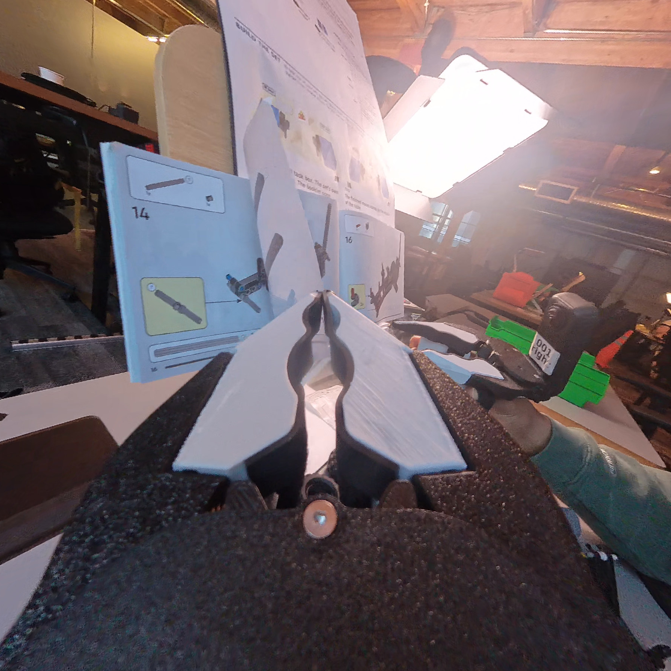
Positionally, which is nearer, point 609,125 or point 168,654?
point 168,654

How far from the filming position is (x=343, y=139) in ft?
1.028

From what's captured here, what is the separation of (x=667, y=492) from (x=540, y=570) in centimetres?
47.2

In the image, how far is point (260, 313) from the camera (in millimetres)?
222

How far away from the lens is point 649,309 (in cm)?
491.1

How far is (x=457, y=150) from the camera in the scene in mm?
586

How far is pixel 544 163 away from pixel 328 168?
17.086ft

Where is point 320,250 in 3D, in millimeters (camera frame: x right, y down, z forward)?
(-14, -77, 268)

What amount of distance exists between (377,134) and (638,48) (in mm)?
4165

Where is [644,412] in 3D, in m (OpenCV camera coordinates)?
(0.889, 0.218, 0.908)

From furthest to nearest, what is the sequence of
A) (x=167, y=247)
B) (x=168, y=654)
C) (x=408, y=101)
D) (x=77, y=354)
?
(x=77, y=354) > (x=408, y=101) > (x=167, y=247) > (x=168, y=654)

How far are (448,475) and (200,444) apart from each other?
5.5 cm

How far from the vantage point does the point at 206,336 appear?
0.193 metres

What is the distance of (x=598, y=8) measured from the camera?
2756 millimetres

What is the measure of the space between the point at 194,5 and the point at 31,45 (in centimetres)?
185.1

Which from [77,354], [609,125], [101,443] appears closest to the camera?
[101,443]

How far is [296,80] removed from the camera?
25.1cm

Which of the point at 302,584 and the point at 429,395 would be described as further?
the point at 429,395

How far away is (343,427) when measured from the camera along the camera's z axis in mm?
74

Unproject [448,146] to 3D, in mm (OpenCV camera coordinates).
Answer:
(214, -364, 575)

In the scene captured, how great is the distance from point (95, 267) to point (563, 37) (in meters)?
4.540

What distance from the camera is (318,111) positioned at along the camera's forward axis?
10.90 inches
